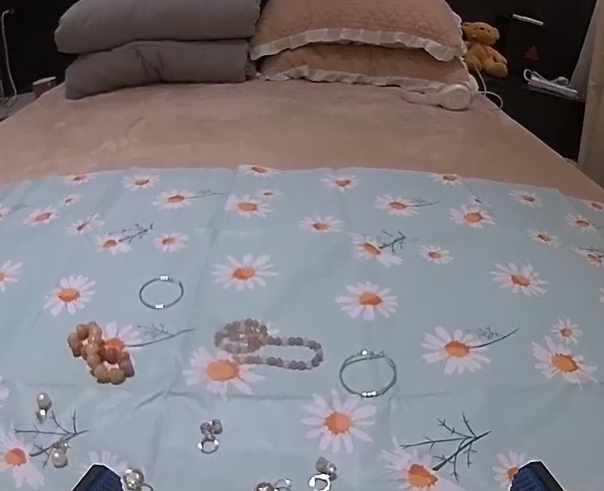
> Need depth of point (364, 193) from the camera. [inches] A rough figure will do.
27 inches
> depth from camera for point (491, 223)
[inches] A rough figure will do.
24 inches
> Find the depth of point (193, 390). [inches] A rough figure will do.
14 inches
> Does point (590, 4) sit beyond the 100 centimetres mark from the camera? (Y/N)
Y
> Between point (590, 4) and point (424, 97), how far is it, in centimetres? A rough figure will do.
120 centimetres
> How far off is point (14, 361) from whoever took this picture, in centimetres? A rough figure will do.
37 centimetres
